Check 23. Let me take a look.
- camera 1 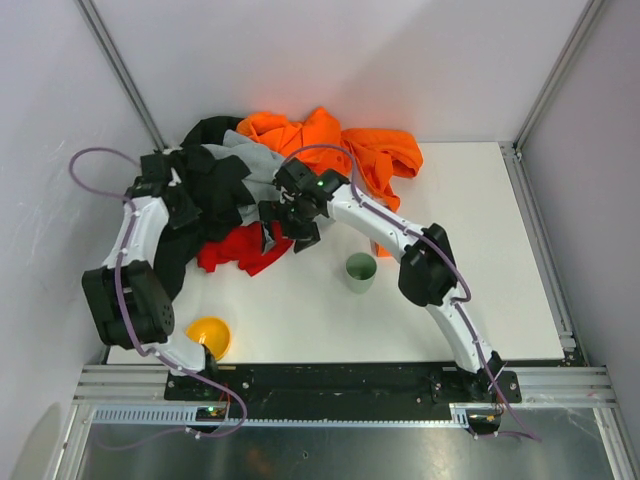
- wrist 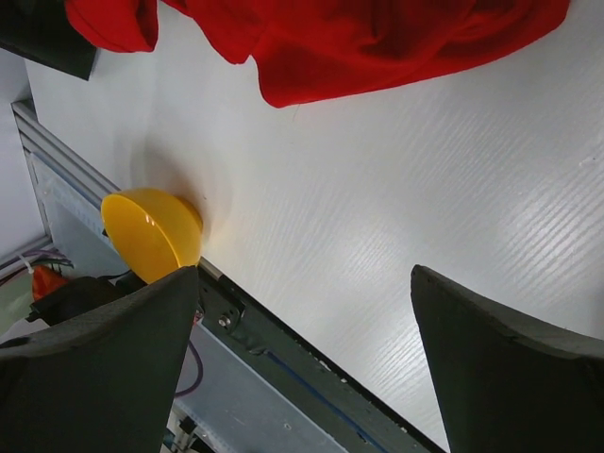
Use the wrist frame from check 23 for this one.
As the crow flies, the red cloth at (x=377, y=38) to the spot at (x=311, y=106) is 3 inches.
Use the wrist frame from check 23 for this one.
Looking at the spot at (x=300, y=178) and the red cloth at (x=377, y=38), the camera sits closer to the red cloth at (x=377, y=38).
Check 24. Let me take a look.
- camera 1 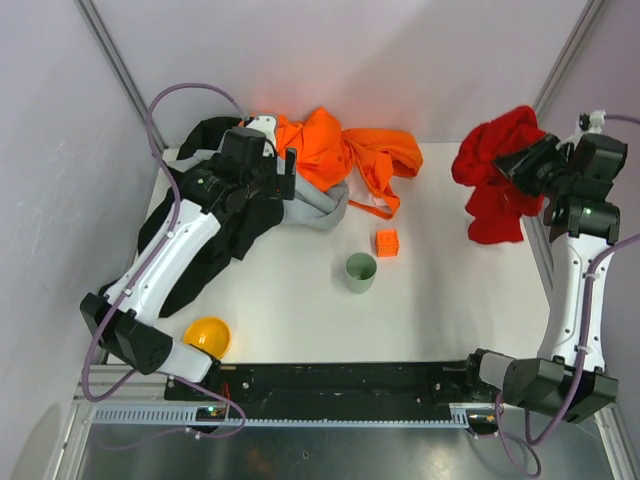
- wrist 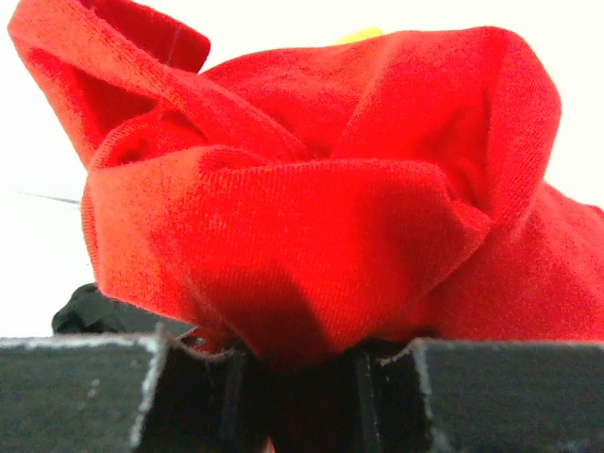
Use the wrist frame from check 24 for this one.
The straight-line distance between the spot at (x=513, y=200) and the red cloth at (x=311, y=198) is 2 inches.
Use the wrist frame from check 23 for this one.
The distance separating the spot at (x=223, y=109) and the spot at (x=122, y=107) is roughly 5 inches.
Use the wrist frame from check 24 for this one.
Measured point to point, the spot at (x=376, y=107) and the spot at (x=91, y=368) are 4 inches apart.
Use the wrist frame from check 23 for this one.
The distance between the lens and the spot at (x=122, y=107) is 14 inches.
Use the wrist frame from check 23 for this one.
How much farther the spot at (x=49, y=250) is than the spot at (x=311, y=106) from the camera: 17 inches.
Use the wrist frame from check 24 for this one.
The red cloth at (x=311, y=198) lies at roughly 3 inches from the camera.
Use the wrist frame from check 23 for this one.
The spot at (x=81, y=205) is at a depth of 20 inches.
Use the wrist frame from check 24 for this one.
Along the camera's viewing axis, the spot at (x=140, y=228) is 3 inches out.
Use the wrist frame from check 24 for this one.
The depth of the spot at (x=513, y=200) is 4 inches.
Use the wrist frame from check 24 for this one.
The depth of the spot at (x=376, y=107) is 4 inches.
